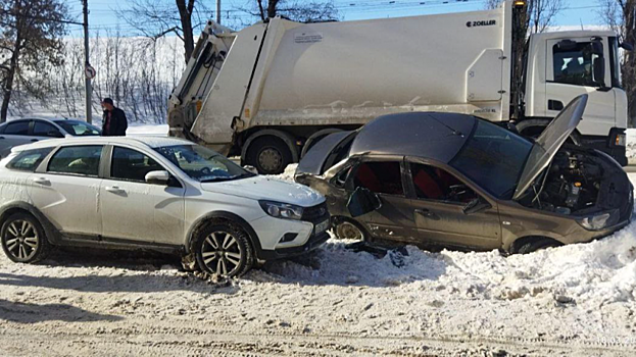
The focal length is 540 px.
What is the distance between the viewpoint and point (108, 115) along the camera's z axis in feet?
32.9

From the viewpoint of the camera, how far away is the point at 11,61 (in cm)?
2714

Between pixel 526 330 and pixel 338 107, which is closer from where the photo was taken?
pixel 526 330

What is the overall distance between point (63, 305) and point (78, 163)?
176 cm

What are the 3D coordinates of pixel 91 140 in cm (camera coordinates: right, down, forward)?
(-254, -43, 601)

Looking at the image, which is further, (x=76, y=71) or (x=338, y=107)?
(x=76, y=71)

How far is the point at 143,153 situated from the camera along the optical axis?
5719 millimetres

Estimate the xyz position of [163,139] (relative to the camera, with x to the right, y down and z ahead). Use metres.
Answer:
(-1.80, -0.46, 6.26)

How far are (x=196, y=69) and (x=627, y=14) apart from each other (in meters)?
23.0

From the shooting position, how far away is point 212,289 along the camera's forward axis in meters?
5.04

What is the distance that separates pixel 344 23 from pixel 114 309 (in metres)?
8.03

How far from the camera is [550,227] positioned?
5.37 m

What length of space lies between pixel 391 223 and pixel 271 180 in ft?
4.79

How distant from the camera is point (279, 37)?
37.5 ft

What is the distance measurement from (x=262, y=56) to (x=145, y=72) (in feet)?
126

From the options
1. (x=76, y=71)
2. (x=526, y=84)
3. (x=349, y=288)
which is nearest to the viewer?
(x=349, y=288)

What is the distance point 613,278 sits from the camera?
4.77m

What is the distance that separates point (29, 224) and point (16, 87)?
26.7 meters

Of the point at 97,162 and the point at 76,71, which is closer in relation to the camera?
the point at 97,162

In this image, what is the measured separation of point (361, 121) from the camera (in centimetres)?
1098

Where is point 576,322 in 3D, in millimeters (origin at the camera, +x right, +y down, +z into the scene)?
(2012, 1125, 4172)

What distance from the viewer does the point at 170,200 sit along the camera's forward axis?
5422 millimetres

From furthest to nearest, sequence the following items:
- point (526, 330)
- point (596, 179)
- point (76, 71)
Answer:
point (76, 71)
point (596, 179)
point (526, 330)
